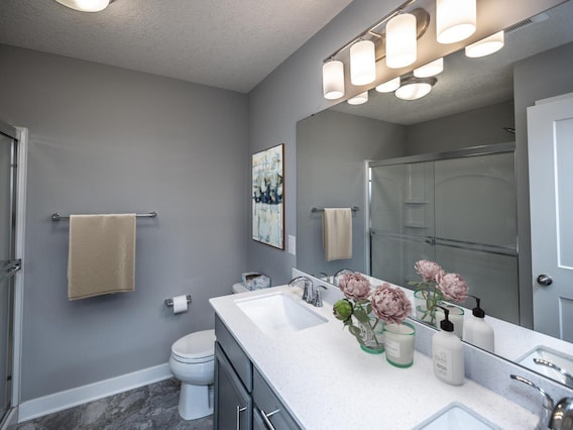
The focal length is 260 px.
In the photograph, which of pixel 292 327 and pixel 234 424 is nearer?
pixel 234 424

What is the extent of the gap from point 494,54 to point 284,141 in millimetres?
1176

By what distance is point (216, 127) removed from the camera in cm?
225

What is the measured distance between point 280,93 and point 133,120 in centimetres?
115

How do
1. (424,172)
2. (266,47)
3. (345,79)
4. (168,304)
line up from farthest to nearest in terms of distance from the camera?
(168,304) > (266,47) > (345,79) > (424,172)

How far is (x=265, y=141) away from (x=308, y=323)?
1.38 meters

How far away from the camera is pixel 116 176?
6.18ft

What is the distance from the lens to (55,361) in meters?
1.70

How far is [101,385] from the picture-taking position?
5.97 feet

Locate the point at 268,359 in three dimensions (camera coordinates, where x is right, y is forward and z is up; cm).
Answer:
(-6, 90, -50)

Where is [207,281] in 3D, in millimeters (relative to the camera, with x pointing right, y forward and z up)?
(-695, 2222, -575)

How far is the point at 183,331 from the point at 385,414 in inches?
74.5

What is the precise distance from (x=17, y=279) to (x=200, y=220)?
123 cm

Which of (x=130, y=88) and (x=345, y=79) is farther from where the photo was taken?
(x=130, y=88)

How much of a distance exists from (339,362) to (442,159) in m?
0.81

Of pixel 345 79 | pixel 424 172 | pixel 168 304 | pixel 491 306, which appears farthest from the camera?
pixel 168 304

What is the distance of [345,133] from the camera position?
1.37 m

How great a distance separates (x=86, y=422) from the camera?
160 cm

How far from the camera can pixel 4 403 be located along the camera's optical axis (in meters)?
1.52

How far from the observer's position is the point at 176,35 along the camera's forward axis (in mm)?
1547

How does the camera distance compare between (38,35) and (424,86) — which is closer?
(424,86)

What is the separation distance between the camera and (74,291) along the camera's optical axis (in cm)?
164

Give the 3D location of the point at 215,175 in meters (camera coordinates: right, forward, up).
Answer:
(-0.63, 2.26, 0.35)
